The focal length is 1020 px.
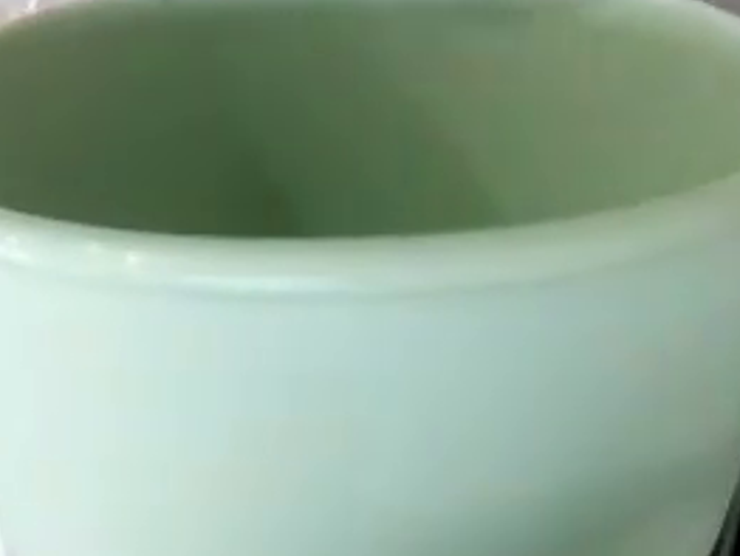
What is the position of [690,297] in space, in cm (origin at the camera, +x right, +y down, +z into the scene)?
(2.2, 0.1, 6.6)

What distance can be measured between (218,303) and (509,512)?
2.6 cm

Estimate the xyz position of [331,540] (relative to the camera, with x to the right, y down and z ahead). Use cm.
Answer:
(-0.3, 1.8, 7.0)

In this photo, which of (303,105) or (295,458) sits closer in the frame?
(295,458)

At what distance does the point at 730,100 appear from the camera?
3.99 inches

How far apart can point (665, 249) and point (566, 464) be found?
17 mm

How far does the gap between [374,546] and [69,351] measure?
0.025 metres

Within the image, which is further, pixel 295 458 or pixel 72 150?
pixel 72 150

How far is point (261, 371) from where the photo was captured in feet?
0.204

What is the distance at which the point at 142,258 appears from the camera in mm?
60

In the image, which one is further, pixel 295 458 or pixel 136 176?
pixel 136 176

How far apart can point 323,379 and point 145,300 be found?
0.039 ft

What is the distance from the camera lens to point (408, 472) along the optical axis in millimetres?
67

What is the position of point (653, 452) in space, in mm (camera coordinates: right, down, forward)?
(21, 13, 73)

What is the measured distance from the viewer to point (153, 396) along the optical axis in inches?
2.55

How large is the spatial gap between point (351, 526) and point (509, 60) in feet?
0.240

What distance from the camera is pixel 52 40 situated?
112 mm

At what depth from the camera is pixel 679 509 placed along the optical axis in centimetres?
8.1

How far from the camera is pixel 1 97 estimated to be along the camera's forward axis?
0.106 meters

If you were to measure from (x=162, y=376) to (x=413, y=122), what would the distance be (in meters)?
0.075

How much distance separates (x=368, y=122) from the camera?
13.2 centimetres
